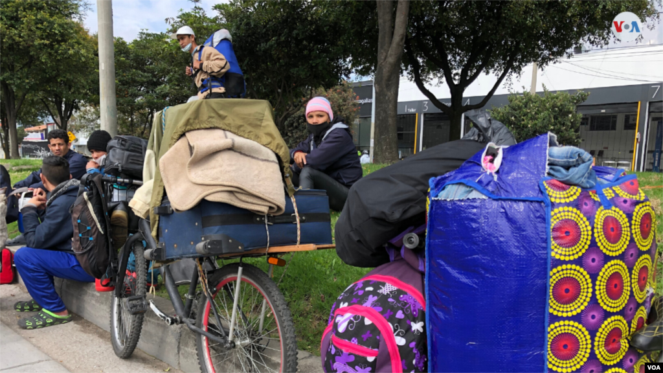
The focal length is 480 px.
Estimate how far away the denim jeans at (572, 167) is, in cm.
146.0
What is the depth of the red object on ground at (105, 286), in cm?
425.8
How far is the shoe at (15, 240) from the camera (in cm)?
622.3
